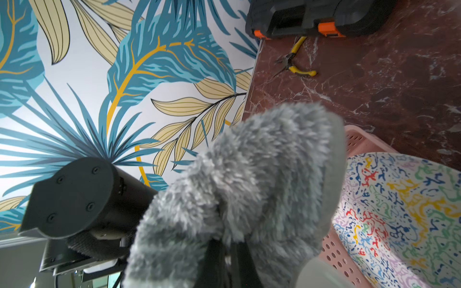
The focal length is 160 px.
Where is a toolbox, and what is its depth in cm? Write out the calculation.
Location: (276, 18)
Edges: (246, 19), (386, 19)
Size in the image = 386 - 246 = 140 px
Physical size ≈ 35.2 cm
Depth = focal length · physical size / size in the image = 160 · 35.2 / 140 = 40.2 cm
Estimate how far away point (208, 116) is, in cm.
68.1
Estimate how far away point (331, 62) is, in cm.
36.9
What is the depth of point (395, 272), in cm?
25.7
